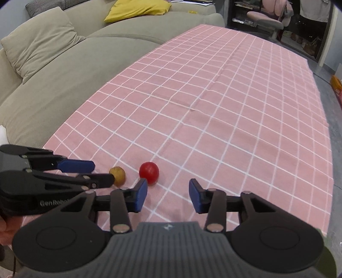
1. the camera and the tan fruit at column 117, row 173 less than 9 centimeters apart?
no
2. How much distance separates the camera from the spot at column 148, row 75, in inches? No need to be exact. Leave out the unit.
15
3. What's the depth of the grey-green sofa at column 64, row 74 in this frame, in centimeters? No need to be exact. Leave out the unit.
44
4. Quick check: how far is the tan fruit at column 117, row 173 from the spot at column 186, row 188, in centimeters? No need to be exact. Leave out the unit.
10
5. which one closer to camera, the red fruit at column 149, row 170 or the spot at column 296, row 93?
red fruit at column 149, row 170
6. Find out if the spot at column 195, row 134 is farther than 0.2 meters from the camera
yes
